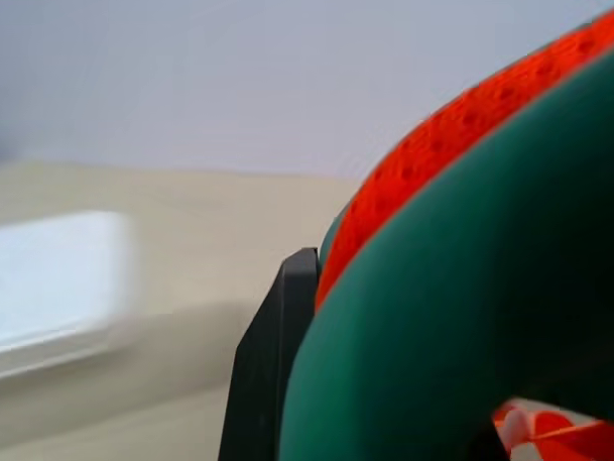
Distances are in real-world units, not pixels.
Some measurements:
As the crow flies, the spot at (442, 116) to the spot at (401, 209) is 16 mm.
The scene depth at the spot at (442, 116) is 62 mm.
The estimated depth of the spot at (226, 426) from the camera is 65 mm.
Measured from the camera, the spot at (493, 353) is 59 mm away.
Looking through the camera, the spot at (403, 287) is about 56 mm away.
Going straight from the spot at (226, 426) to the spot at (493, 353) covers 44 mm.
